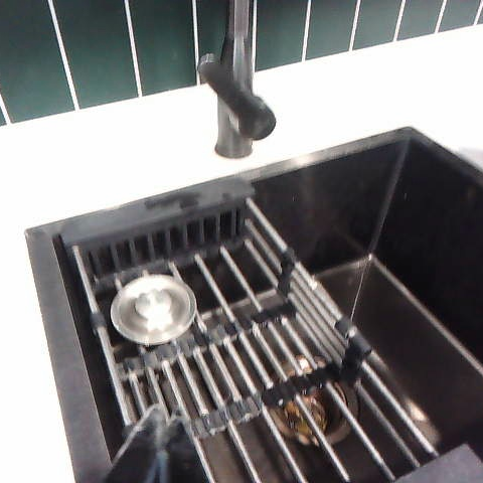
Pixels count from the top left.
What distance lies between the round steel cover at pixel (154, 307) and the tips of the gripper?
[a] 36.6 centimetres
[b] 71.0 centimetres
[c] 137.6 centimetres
a
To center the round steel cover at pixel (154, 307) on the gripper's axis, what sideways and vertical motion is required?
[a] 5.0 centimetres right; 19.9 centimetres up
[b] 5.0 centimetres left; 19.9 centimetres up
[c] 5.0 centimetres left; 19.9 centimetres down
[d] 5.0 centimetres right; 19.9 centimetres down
c
